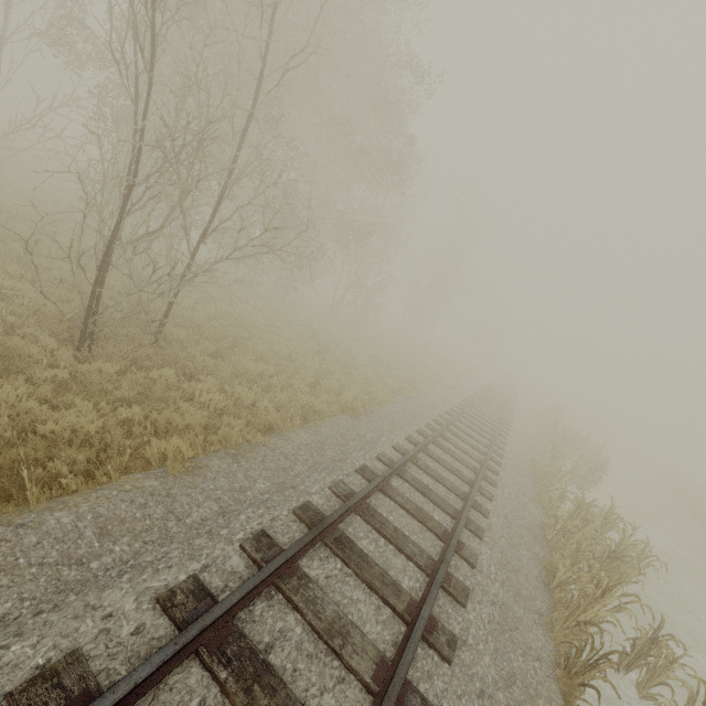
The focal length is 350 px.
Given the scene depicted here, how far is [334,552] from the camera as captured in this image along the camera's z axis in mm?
4559

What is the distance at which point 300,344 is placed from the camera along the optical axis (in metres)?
14.0

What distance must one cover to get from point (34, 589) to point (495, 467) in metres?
10.7

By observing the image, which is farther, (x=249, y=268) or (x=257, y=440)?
(x=249, y=268)

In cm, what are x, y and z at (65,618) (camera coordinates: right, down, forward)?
(-221, 204, 272)

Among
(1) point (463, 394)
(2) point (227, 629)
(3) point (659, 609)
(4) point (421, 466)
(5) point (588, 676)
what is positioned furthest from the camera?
(1) point (463, 394)

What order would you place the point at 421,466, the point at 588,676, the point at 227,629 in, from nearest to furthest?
the point at 227,629 < the point at 588,676 < the point at 421,466

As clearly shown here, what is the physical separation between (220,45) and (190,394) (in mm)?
14358

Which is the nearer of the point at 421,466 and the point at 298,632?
the point at 298,632

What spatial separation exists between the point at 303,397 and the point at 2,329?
565 centimetres

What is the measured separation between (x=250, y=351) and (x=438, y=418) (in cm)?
688

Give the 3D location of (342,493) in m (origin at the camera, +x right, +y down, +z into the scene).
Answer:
(-0.17, 2.28, 5.73)

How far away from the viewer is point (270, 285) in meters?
21.5

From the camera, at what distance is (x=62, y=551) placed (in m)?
3.24

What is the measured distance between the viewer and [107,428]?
5250 millimetres

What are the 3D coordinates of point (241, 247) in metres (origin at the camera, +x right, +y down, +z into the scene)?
(-2.50, -2.35, 7.88)

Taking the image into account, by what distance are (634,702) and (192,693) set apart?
768cm

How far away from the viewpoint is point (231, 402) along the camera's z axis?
736cm

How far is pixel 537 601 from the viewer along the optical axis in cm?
601

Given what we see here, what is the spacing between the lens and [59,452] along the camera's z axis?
14.8ft

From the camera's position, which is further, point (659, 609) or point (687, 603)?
point (687, 603)

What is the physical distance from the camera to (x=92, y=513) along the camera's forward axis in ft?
12.2
